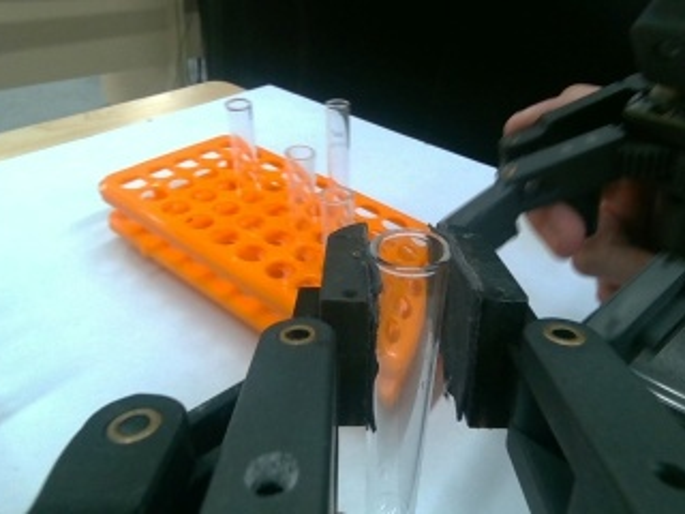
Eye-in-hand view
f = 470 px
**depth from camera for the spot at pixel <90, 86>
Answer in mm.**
2014 mm

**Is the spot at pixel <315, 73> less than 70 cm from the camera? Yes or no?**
No

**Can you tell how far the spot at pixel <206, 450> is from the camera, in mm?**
68 mm

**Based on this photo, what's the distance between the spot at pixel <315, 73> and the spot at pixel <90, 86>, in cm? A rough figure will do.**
120 cm

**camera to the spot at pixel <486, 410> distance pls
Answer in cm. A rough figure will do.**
8 cm

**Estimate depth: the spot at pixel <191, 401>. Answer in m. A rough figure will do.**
0.25 m

